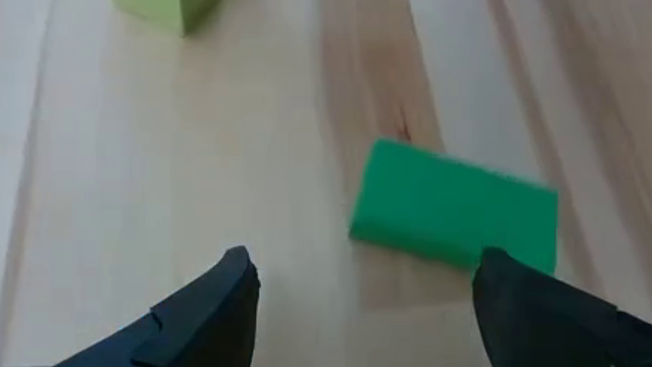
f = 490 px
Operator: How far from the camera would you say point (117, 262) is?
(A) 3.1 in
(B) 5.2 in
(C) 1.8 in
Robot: B
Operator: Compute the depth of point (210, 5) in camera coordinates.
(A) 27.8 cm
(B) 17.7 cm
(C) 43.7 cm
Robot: B
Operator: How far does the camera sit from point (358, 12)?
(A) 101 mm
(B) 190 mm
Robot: B
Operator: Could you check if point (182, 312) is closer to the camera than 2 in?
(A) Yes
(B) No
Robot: B
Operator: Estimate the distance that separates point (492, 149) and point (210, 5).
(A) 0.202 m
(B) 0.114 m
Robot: B
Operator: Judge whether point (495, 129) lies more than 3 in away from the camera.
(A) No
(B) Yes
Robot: B
